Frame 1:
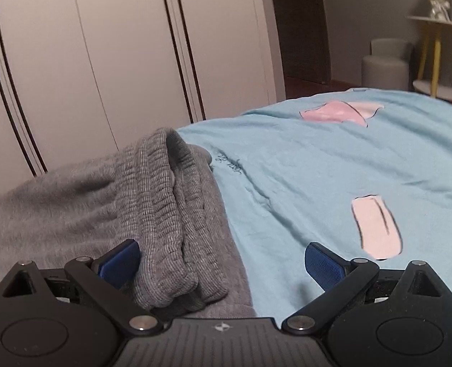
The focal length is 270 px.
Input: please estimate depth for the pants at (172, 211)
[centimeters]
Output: Relative to the camera, the pants at (172, 211) sit at a depth of 20.2 cm.
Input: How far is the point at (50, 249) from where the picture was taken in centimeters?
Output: The camera sees the point at (50, 249) at a depth of 23.4 cm.
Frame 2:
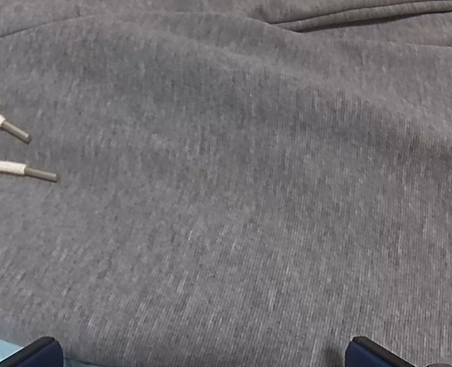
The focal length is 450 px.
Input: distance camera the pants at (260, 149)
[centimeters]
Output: The pants at (260, 149) are at a depth of 22.6 cm.
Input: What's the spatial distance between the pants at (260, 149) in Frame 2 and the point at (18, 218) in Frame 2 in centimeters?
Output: Measured point to point, the pants at (260, 149) in Frame 2 and the point at (18, 218) in Frame 2 are 13.1 cm apart.
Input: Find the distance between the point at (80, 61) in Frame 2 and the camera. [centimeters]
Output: From where the picture was taken, the point at (80, 61) in Frame 2 is about 26.8 cm away.
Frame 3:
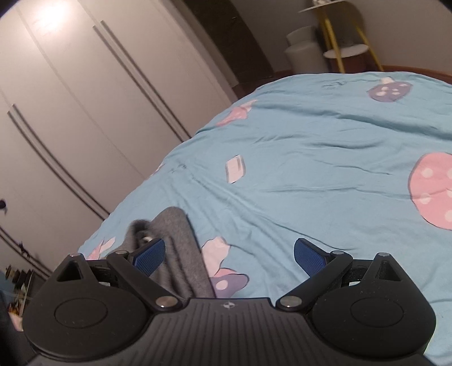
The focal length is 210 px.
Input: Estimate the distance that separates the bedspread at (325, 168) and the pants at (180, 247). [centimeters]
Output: As the crow flies, the bedspread at (325, 168) to the pants at (180, 247) is 25.4 cm.
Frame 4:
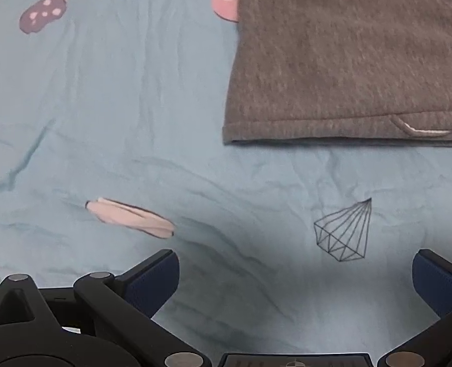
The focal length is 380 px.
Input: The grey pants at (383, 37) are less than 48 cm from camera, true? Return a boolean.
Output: True
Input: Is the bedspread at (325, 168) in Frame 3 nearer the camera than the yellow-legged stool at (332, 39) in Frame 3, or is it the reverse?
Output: Between the yellow-legged stool at (332, 39) in Frame 3 and the bedspread at (325, 168) in Frame 3, the nearer to the camera turns out to be the bedspread.
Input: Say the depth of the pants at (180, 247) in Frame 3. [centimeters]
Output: The distance between the lens and the pants at (180, 247) in Frame 3 is 31.8 cm.
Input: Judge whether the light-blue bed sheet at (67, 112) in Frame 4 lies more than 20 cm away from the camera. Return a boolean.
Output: True
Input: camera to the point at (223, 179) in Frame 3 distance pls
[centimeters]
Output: The point at (223, 179) in Frame 3 is at a depth of 43.0 cm.
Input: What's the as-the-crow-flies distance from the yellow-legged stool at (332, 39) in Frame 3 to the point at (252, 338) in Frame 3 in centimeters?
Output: The actual distance between the yellow-legged stool at (332, 39) in Frame 3 and the point at (252, 338) in Frame 3 is close to 173.9 cm.
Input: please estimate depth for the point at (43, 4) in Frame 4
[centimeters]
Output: The point at (43, 4) in Frame 4 is at a depth of 50.8 cm.
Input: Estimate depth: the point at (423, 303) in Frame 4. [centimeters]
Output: The camera sees the point at (423, 303) in Frame 4 at a depth of 29.4 cm.
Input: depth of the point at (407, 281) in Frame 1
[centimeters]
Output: Seen from the camera, the point at (407, 281) in Frame 1 lies at a depth of 6.8 cm.
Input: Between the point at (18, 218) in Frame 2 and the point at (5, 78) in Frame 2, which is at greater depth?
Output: Of the pair the point at (18, 218) in Frame 2 and the point at (5, 78) in Frame 2, the one farther out is the point at (5, 78) in Frame 2.
